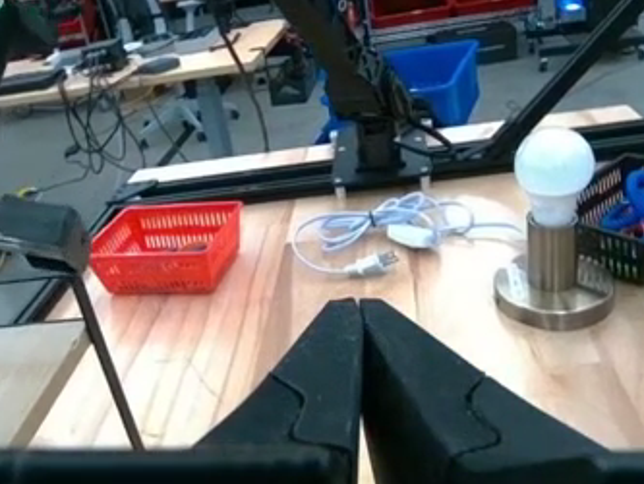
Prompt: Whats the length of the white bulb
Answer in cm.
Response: around 7.7 cm

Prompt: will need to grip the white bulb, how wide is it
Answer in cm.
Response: around 5.4 cm

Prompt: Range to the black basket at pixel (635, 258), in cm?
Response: around 52.5 cm

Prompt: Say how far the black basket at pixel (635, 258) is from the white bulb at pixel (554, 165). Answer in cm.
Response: around 12.5 cm

